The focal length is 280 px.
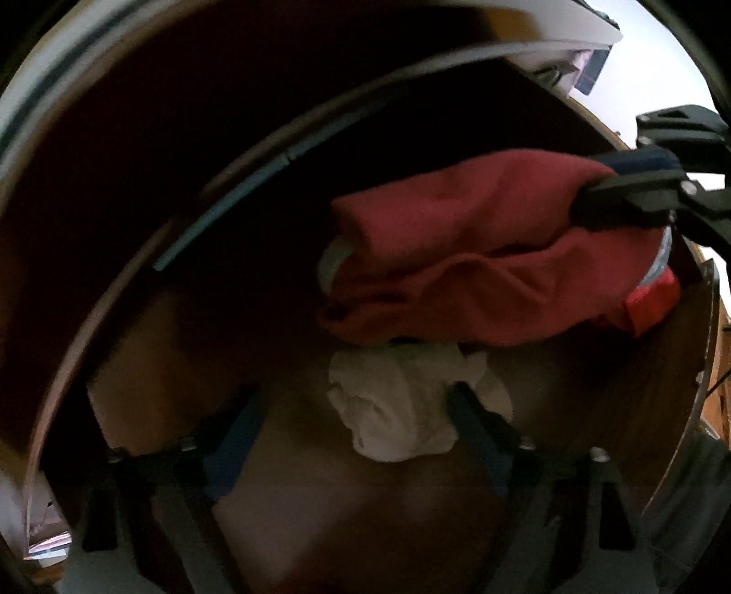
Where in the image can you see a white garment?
[397, 402]

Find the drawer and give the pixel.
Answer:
[594, 388]

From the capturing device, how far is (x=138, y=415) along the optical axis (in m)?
0.13

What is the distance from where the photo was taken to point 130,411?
129mm
